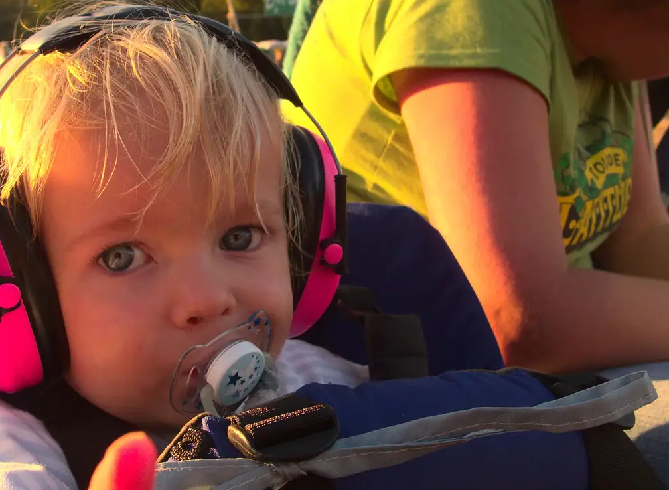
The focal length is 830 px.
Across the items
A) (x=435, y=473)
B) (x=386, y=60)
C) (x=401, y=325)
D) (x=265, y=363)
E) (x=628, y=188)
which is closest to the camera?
(x=435, y=473)

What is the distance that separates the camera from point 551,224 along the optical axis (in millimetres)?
1344

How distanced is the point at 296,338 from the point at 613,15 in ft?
2.92

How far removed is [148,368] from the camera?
94 centimetres

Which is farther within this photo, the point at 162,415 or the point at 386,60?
the point at 386,60

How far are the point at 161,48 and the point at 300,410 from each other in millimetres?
498

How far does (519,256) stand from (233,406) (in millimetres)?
572

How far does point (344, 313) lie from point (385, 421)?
0.48 metres

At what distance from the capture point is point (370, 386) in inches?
34.3

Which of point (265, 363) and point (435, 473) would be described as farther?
point (265, 363)

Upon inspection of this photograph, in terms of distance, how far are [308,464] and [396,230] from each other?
2.18 ft

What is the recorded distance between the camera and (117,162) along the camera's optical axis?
3.00ft

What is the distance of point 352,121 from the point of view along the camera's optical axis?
1587mm

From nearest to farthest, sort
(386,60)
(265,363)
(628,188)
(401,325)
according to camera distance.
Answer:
(265,363) → (401,325) → (386,60) → (628,188)

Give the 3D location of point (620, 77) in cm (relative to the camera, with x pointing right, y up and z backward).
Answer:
(61, 36, -181)

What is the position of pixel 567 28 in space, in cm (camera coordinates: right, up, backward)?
(46, 43, -167)

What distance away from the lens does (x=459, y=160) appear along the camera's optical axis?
4.34ft

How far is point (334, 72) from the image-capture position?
163cm

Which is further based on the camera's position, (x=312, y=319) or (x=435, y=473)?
(x=312, y=319)

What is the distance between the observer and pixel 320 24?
171 cm

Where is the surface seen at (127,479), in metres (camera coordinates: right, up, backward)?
(-0.13, -0.15, -0.54)

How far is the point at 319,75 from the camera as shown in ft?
5.50

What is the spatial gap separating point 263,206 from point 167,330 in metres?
0.20
